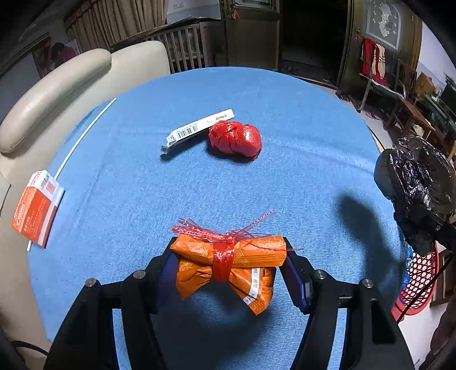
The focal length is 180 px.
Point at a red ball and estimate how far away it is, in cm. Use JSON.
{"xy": [231, 136], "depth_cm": 22.1}
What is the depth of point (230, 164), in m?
0.238
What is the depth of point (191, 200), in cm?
21.1
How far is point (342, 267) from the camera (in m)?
0.149
